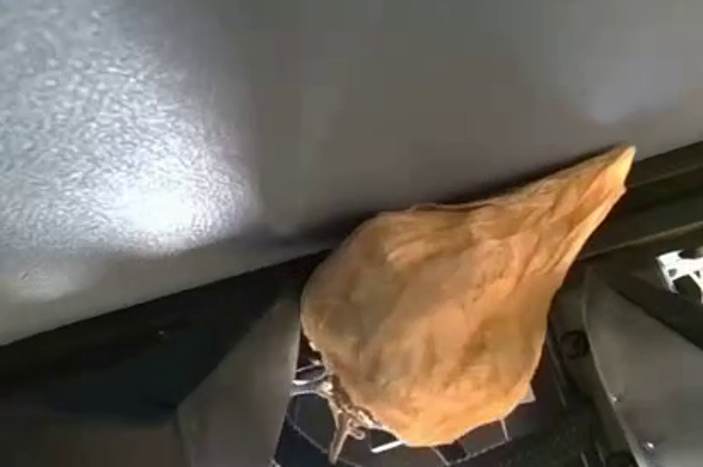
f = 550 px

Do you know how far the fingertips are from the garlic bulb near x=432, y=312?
1.2 cm

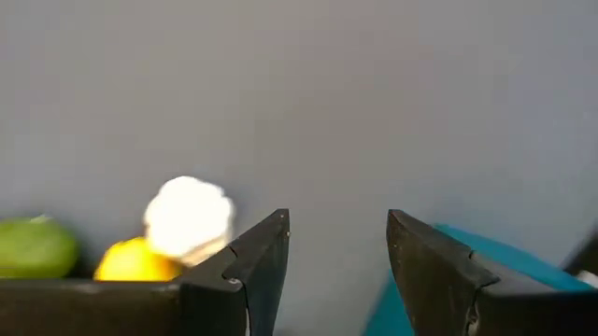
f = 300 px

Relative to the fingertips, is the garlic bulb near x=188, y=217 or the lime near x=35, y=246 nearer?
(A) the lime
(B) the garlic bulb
B

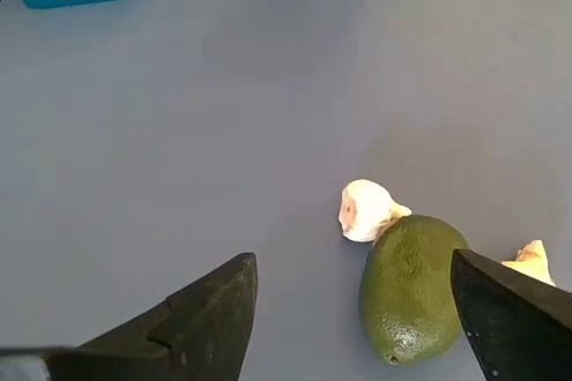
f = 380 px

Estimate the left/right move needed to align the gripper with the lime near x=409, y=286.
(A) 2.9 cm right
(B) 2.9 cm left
A

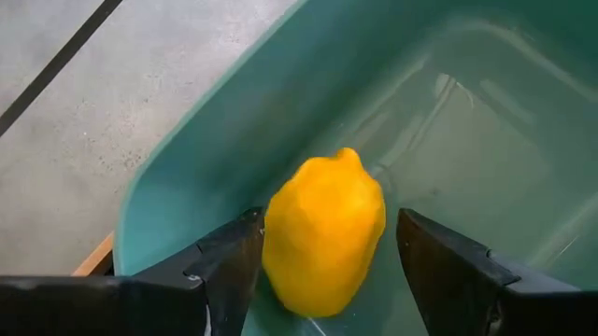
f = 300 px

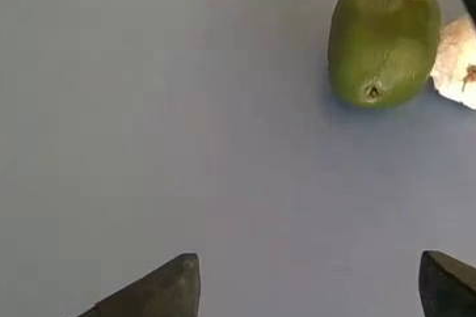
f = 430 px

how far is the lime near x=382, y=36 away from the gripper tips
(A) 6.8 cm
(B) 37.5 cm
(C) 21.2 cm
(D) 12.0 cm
D

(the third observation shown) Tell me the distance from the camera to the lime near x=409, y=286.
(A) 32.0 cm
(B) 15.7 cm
B

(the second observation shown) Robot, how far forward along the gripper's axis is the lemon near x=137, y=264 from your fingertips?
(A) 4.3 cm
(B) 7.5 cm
B

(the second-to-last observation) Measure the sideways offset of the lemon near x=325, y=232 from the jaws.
0.2 cm left

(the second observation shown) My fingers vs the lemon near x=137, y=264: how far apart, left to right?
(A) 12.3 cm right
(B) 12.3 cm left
B

